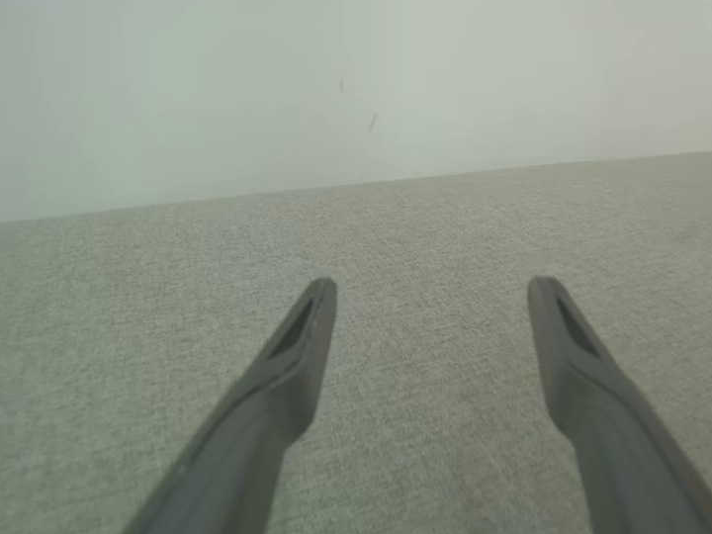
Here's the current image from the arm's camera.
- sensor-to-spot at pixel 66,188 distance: 16.8 in.
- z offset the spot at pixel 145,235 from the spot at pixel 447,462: 4.6 in.
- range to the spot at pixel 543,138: 21.9 in.
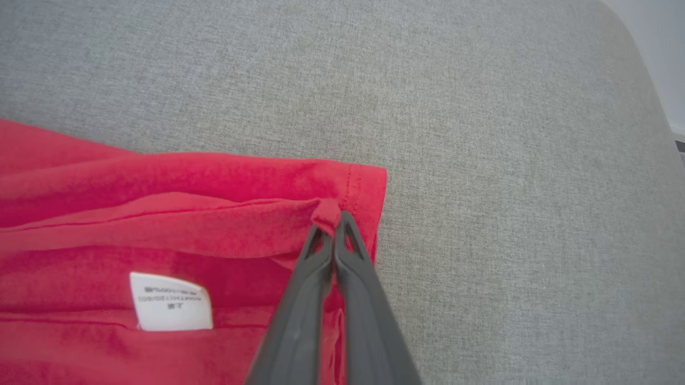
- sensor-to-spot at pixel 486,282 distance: 5.4 in.
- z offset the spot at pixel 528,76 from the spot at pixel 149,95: 1.8 in.
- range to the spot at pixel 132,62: 5.6 in.
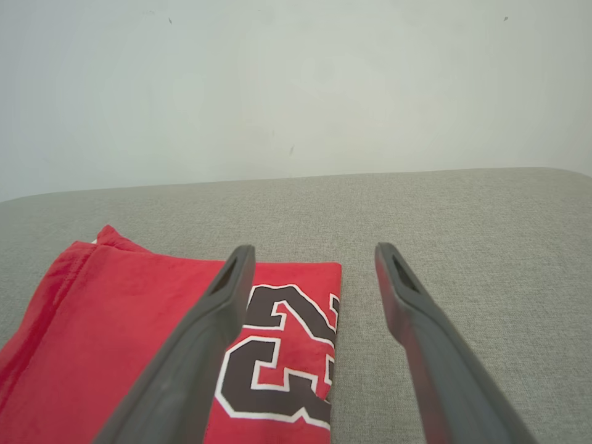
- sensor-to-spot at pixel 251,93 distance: 23.4 in.
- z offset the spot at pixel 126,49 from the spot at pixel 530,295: 15.6 in.
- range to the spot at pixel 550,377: 6.1 in.
